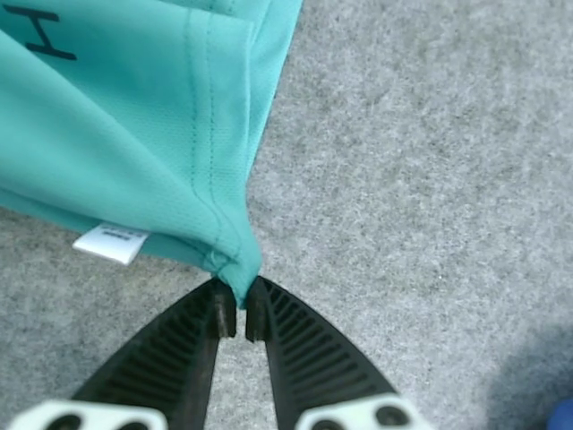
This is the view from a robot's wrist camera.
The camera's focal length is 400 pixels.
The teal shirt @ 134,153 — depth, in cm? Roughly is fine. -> 12
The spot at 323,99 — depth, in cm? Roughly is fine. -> 15
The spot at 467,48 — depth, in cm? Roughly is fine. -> 16
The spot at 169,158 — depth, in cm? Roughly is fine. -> 13
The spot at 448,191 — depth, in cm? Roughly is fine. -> 16
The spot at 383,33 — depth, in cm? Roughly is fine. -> 15
